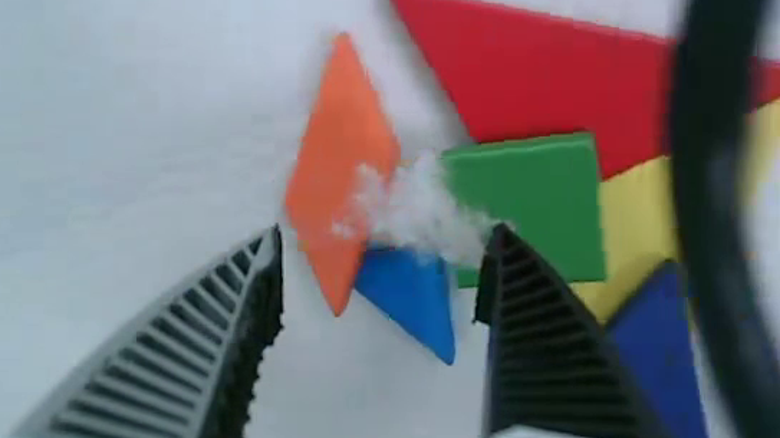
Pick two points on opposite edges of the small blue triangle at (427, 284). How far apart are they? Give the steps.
True size ~ 2.3 cm
Endpoints: (396, 323), (445, 262)
Apparent size = sqrt((445 - 396)**2 + (323 - 262)**2) = 78 px
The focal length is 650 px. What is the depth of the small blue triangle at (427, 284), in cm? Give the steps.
Depth = focal length * true size / apparent size = 650 * 2.3 / 78 = 19.2 cm
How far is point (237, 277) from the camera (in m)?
0.112
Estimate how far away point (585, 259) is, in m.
0.154
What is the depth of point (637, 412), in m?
0.084
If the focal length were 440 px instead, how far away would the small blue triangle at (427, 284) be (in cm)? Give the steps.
Depth = focal length * true size / apparent size = 440 * 2.3 / 78 = 13.0 cm
